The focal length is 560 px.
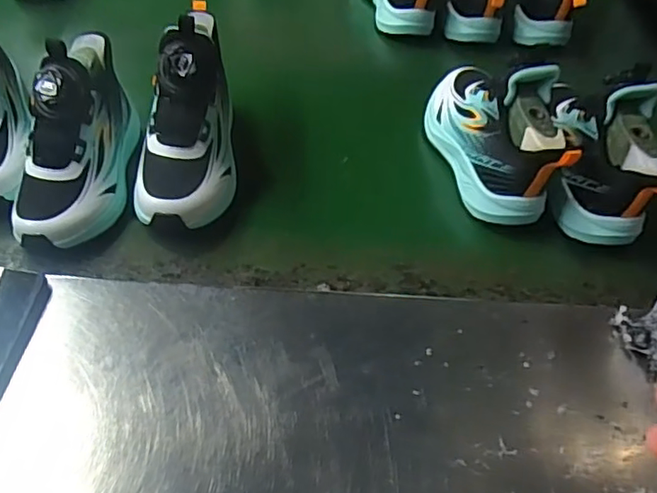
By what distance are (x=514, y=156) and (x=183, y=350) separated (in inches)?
13.38

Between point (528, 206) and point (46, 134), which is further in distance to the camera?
point (528, 206)

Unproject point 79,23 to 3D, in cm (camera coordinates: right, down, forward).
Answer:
(-35.6, -31.5, 78.6)

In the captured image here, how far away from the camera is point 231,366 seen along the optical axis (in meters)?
0.40

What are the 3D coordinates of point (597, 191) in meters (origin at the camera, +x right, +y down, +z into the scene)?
(0.243, -0.047, 0.549)

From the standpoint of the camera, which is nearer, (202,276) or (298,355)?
(298,355)

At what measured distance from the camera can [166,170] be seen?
0.48 m

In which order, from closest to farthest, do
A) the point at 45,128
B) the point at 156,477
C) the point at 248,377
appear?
1. the point at 156,477
2. the point at 248,377
3. the point at 45,128

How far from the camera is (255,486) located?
34.2 centimetres

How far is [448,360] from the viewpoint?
426mm

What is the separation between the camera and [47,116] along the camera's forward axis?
44.6cm

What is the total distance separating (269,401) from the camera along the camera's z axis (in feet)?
1.25

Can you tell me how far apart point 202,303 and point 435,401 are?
19.0 centimetres

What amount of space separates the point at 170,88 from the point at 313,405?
292mm

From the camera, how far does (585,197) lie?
55.7 centimetres

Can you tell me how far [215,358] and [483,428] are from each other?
19.6 centimetres

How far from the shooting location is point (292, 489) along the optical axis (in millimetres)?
343

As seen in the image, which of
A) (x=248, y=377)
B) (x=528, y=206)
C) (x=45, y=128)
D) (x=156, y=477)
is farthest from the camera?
(x=528, y=206)

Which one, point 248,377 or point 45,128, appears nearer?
point 248,377

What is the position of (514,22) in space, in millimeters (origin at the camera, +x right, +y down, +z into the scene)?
(245, -298, 819)

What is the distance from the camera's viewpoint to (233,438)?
0.36m

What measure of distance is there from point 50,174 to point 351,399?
31.2 centimetres

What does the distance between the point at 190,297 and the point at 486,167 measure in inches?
11.99
